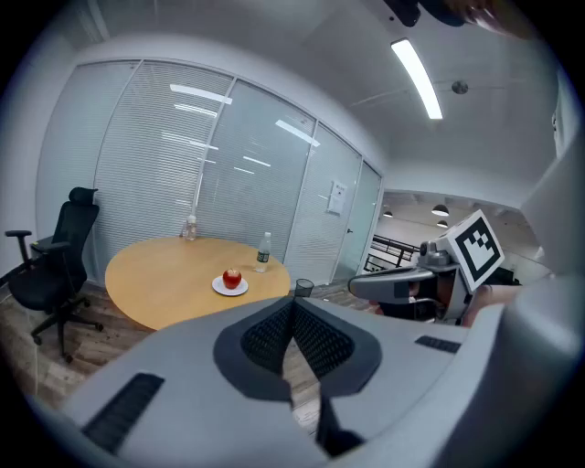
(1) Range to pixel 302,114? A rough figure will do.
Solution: 137 centimeters.
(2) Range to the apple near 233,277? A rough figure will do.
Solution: 51 centimeters.
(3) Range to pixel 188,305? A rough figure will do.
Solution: 35 centimeters.
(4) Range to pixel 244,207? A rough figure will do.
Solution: 130 centimeters.
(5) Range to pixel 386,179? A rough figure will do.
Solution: 274 centimeters.
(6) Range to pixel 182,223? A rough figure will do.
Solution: 102 centimeters.
